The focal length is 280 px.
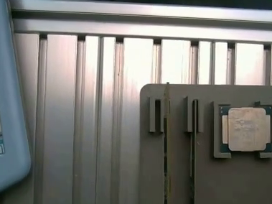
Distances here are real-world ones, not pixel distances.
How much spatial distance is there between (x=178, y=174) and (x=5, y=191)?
0.179 meters

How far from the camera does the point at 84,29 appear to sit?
12.21 inches

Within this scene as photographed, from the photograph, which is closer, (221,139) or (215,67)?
(221,139)

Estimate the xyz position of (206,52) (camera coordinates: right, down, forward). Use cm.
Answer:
(7.5, -5.2, 30.6)

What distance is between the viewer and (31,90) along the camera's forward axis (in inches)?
11.85

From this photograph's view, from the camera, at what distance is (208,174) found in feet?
0.922

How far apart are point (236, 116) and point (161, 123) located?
0.243 ft

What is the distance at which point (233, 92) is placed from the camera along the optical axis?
292 millimetres

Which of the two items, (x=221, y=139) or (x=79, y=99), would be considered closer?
(x=221, y=139)

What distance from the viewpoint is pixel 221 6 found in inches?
45.91

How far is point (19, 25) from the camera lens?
1.017 ft

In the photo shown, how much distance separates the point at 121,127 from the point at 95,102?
0.038 meters

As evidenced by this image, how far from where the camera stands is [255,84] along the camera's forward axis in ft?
0.979

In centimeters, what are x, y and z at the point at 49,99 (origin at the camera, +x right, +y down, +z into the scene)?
(-9.0, -0.2, 30.0)

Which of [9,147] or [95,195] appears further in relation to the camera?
[95,195]

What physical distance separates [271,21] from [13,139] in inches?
11.41

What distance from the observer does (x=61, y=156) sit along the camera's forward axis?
0.292 metres

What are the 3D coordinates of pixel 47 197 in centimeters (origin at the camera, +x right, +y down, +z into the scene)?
(-9.1, 9.9, 28.7)

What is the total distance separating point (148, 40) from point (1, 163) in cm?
18.8

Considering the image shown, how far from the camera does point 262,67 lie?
30.2cm

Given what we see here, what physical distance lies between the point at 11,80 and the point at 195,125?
0.176m
